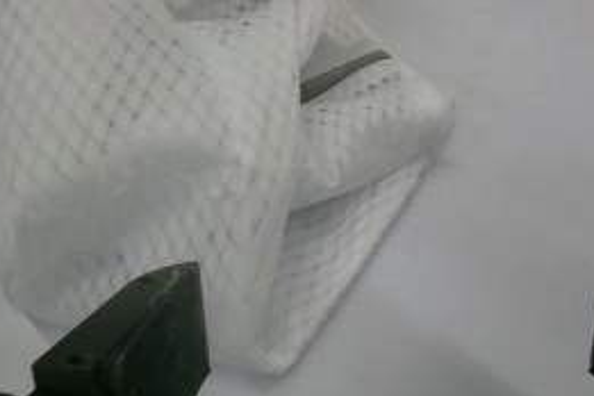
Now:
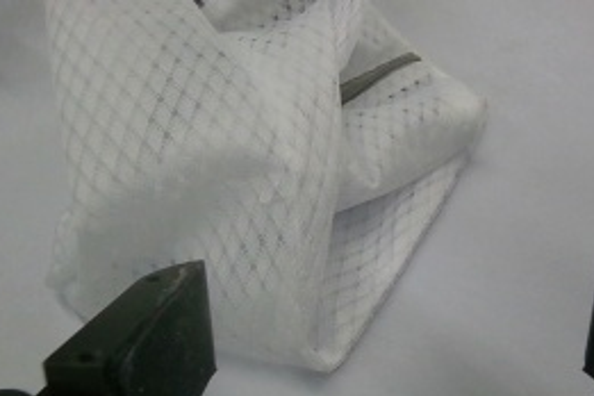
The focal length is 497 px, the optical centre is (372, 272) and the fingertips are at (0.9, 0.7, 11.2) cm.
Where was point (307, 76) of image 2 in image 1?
[265, 69]
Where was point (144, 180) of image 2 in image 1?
[86, 171]
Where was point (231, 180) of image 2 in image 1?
[179, 173]
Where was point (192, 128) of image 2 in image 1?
[138, 118]
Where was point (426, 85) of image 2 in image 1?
[394, 83]
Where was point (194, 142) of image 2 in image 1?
[140, 132]
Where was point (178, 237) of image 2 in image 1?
[124, 231]
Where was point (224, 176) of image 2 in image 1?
[171, 168]
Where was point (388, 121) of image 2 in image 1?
[350, 118]
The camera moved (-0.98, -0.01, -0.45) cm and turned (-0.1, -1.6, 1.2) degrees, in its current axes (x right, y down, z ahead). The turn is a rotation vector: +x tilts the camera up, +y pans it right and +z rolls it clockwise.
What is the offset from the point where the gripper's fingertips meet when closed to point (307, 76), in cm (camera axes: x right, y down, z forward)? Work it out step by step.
Match in image 1: (265, 69)
Lens distortion: small
Corrected for the turn = (265, 69) rotated by (0.1, 1.6, -1.2) degrees = (275, 71)
Disparity in x = 275 - 307 = -32 px
Pixels from centre = 275 - 372 = -97 px
Depth = (focal length · move right - pixels from centre · move ahead) / disparity = (497 · (-0.98) - (-97) · (-0.45)) / (-32) = (-487.06 - 43.65) / (-32) = -530.71 / (-32) = 16.6 cm
Right of the camera = (x - centre x) · depth / focal length = (307 - 372) · 16.6 / 497 = -2.2 cm
Down from the camera = (y - centre y) · depth / focal length = (76 - 272) · 16.6 / 497 = -6.5 cm
Offset = (right, down, depth) - fingertips = (-2.2, -6.5, 16.6) - (0.9, 0.7, 11.2) = (-3.1, -7.2, 5.4) cm
Would closing now pinch that exact spot? no
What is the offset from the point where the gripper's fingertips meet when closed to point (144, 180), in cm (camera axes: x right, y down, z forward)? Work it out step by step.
Match in image 1: (86, 171)
Lens distortion: small
Corrected for the turn = (86, 171) rotated by (0.1, 1.6, -1.2) degrees = (102, 177)
Disparity in x = 102 - 144 = -42 px
Pixels from centre = 102 - 372 = -270 px
Depth = (focal length · move right - pixels from centre · move ahead) / disparity = (497 · (-0.98) - (-270) · (-0.45)) / (-42) = (-487.06 - 121.5) / (-42) = -608.56 / (-42) = 14.5 cm
Right of the camera = (x - centre x) · depth / focal length = (144 - 372) · 14.5 / 497 = -6.7 cm
Down from the camera = (y - centre y) · depth / focal length = (180 - 272) · 14.5 / 497 = -2.7 cm
Offset = (right, down, depth) - fingertips = (-6.7, -2.7, 14.5) - (0.9, 0.7, 11.2) = (-7.6, -3.4, 3.3) cm
Would closing now pinch that exact spot? no
